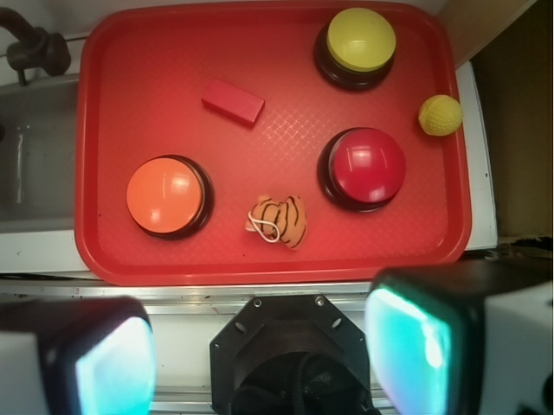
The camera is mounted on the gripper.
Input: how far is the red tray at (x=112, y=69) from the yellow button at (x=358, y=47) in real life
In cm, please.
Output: 26.2
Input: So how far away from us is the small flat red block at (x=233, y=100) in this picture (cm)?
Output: 29.0
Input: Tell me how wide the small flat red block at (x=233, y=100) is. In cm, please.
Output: 3.1
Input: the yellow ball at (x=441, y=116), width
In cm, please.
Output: 4.3
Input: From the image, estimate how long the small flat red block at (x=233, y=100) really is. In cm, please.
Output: 6.1
